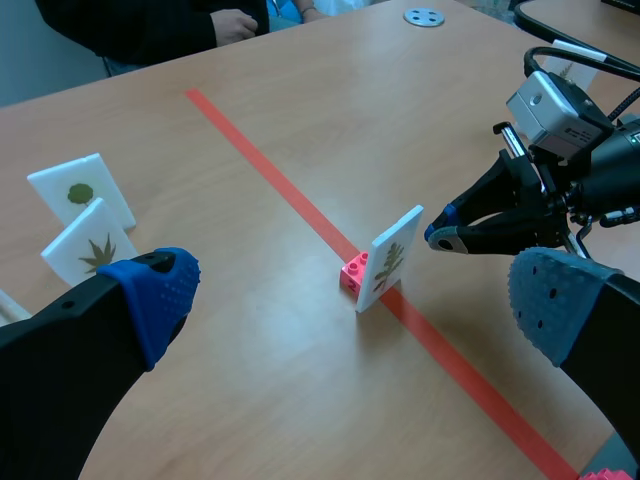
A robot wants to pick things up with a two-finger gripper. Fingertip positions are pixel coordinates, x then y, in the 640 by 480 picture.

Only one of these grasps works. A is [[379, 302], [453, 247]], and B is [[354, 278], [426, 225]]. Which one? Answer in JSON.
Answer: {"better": "B", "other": "misses"}

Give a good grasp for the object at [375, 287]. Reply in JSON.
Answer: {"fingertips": [[360, 279], [420, 223]]}

